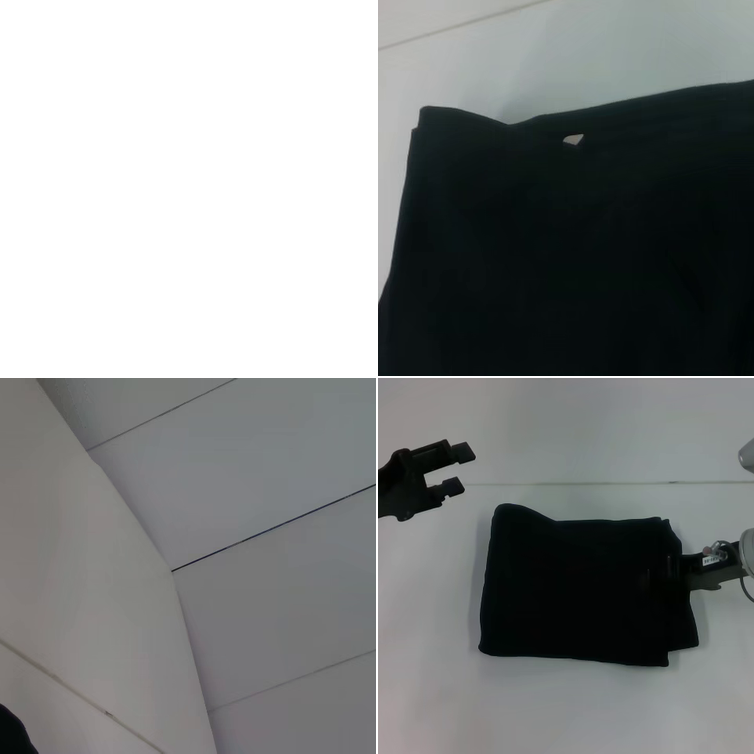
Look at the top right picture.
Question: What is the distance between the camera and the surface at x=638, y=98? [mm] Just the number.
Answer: 302

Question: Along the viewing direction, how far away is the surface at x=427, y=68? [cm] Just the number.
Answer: 44.8

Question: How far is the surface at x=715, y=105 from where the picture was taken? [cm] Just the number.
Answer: 26.9

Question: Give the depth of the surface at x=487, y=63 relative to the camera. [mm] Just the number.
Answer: 401

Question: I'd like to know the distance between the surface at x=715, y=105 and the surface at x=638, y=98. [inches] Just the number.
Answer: 1.9

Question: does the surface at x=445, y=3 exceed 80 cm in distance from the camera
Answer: No

